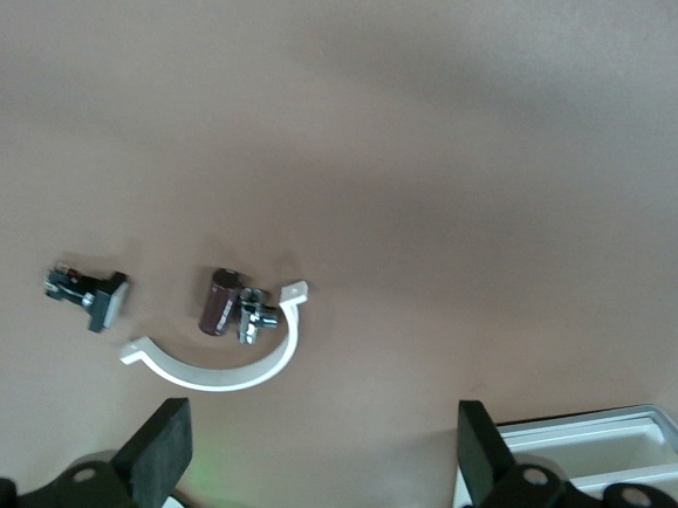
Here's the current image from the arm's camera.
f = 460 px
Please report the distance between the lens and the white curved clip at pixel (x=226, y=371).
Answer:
Looks like 49.9 centimeters.
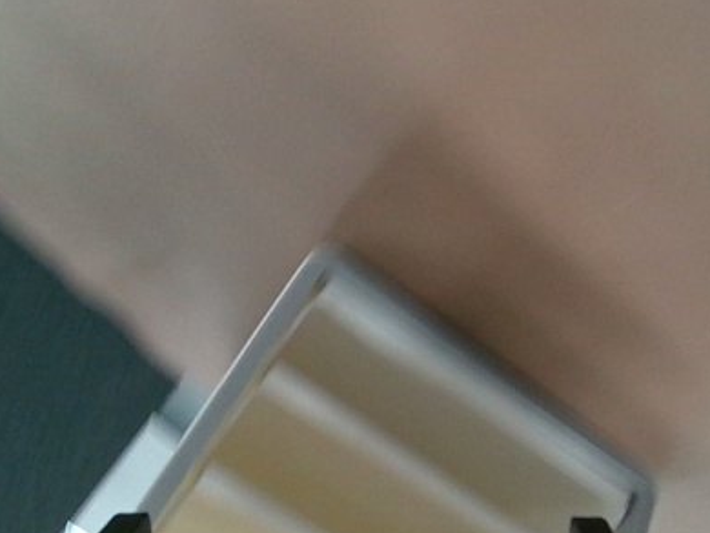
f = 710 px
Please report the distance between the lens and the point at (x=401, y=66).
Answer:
Looks like 30.9 centimeters.
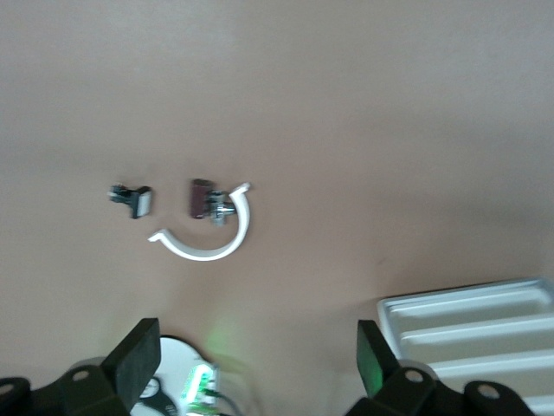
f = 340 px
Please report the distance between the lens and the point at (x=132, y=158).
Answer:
Looks like 54.3 centimeters.
